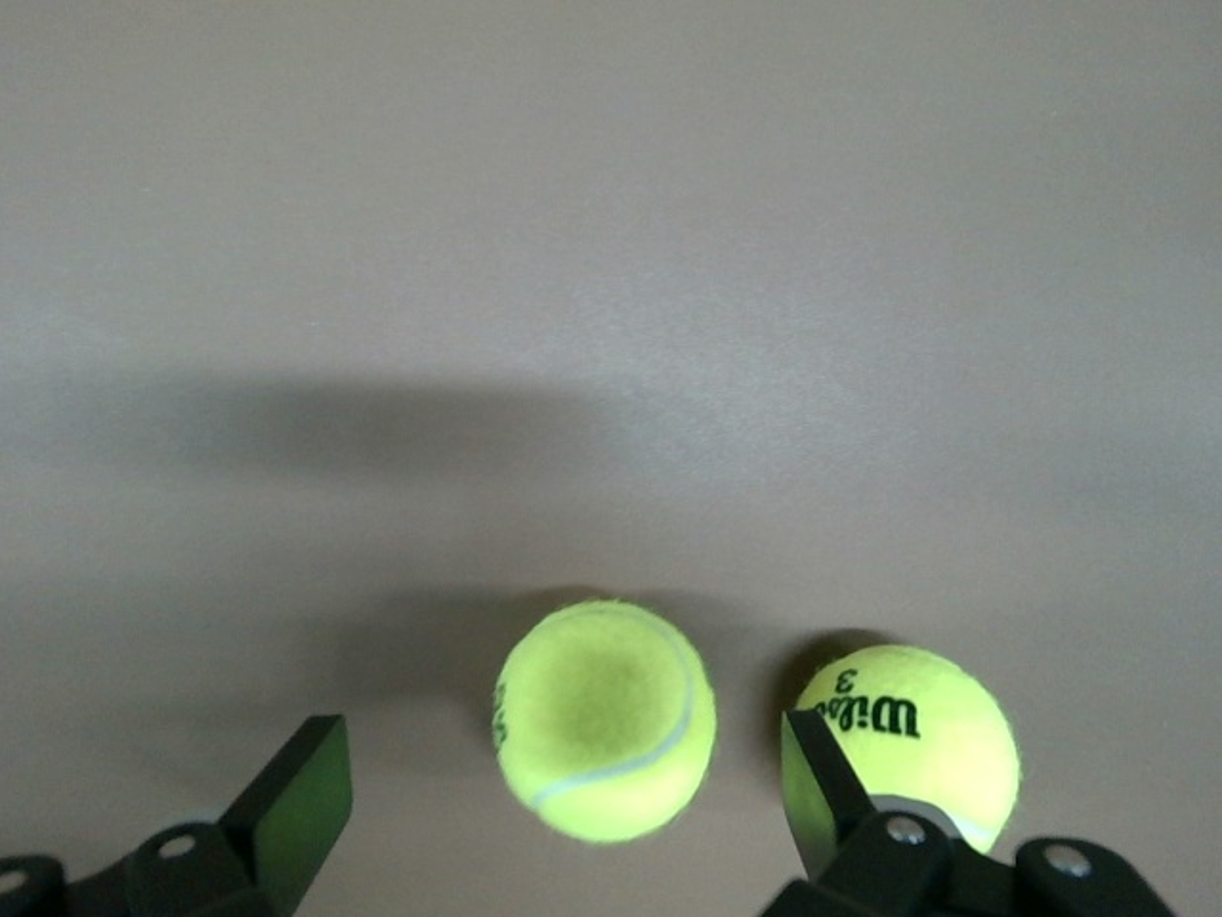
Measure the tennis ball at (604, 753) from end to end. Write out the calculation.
True size ≈ 6.7 cm
Endpoints: (604, 600), (604, 841)
Apparent size = 841 - 600 = 241 px
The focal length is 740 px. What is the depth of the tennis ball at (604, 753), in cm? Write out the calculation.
Distance from the camera = focal length × true size / apparent size = 740 × 6.7 / 241 = 20.6 cm
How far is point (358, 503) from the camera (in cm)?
24.8
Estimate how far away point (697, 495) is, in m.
0.258
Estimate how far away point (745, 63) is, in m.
0.250
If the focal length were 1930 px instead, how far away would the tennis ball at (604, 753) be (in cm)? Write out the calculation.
Distance from the camera = focal length × true size / apparent size = 1930 × 6.7 / 241 = 53.7 cm
